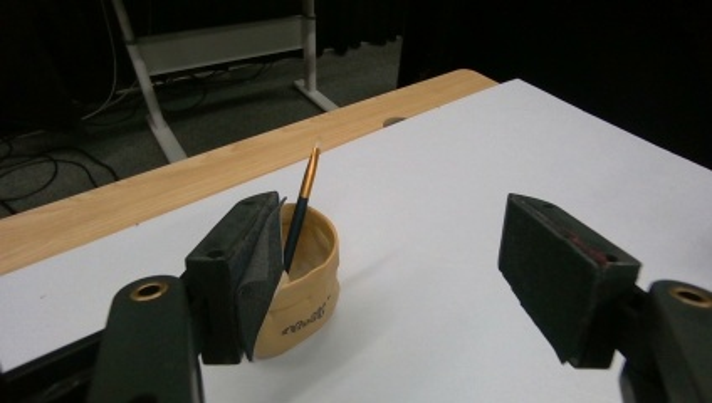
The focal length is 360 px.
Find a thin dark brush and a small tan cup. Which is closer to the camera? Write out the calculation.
Thin dark brush: at (301, 209), depth ≈ 25.0 cm
Small tan cup: at (306, 284), depth ≈ 21.8 cm
Depths: 21.8 < 25.0
Closer to the camera: small tan cup
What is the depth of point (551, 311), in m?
0.08
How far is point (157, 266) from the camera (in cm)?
30.0
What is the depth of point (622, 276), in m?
0.07
